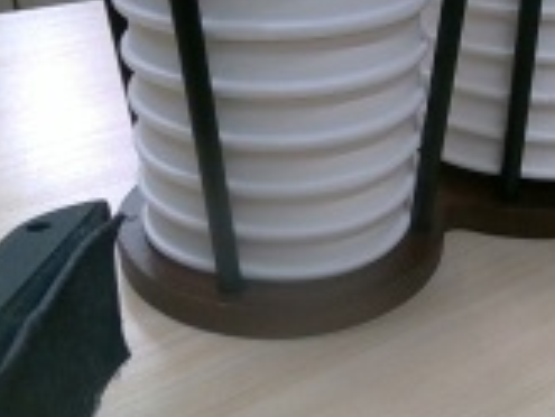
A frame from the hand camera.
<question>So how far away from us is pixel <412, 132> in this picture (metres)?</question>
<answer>Around 0.209 metres.</answer>
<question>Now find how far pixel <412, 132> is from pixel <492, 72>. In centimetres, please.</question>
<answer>Around 4.3 centimetres.</answer>
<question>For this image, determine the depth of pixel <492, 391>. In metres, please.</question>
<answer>Around 0.185 metres.</answer>
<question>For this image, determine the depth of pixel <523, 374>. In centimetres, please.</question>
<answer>Around 18.9 centimetres.</answer>
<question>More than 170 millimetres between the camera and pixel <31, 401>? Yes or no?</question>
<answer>No.</answer>
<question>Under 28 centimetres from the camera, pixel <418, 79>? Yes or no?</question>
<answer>Yes.</answer>
